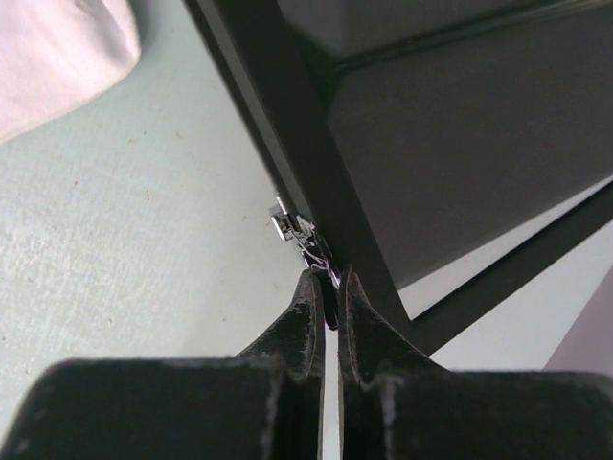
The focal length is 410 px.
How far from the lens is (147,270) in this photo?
273 millimetres

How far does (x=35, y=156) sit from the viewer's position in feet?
0.78

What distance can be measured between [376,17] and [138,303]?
22.3cm

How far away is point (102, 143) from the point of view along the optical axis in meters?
0.24

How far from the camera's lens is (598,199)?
0.23 metres

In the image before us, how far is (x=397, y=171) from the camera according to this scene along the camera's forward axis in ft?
0.60

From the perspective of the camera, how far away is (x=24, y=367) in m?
0.28

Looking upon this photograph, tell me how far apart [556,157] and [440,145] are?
0.08m

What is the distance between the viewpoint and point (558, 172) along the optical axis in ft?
0.73

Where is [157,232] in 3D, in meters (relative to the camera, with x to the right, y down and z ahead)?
(-0.093, 0.001, 0.267)

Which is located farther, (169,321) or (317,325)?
(169,321)

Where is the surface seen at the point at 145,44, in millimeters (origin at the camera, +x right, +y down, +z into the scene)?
(-88, -101, 231)

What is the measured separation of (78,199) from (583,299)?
0.42 meters

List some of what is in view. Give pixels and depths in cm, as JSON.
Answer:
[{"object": "glossy black flat case", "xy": [503, 126], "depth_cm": 20.7}]

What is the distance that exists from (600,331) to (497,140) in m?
0.33

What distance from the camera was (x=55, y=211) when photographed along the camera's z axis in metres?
0.25

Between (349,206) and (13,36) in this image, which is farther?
(13,36)
